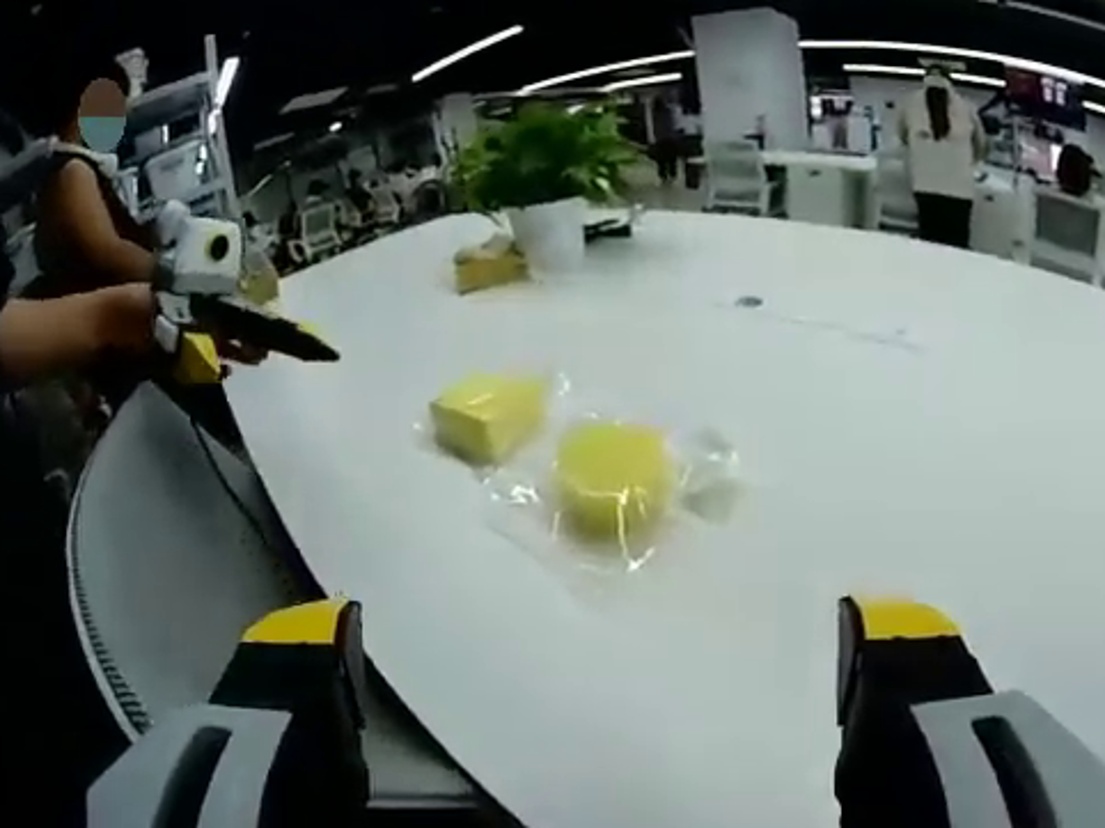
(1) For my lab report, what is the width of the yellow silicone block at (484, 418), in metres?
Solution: About 0.098 m, judging by the image.
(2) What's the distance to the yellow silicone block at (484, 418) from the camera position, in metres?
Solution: Looks like 0.387 m.
